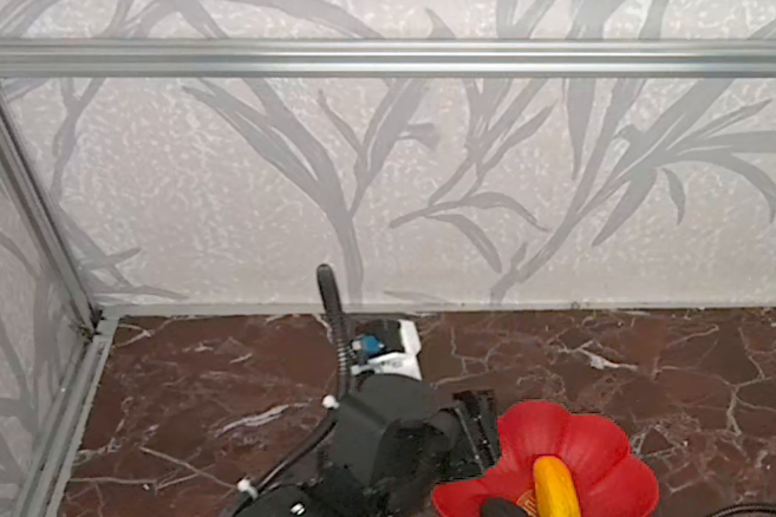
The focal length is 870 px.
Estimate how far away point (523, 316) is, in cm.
123.8
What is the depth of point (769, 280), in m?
1.257
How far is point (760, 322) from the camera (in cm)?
123.7
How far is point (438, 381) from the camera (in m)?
1.148
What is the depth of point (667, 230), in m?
1.190
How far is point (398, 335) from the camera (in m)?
0.714
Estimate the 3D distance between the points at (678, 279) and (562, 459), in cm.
36.8
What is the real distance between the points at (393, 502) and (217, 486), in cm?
49.4
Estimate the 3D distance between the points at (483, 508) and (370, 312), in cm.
39.9
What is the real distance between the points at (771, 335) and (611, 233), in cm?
27.0
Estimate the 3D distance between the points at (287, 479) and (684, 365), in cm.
70.9
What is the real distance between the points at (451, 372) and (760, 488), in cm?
41.8
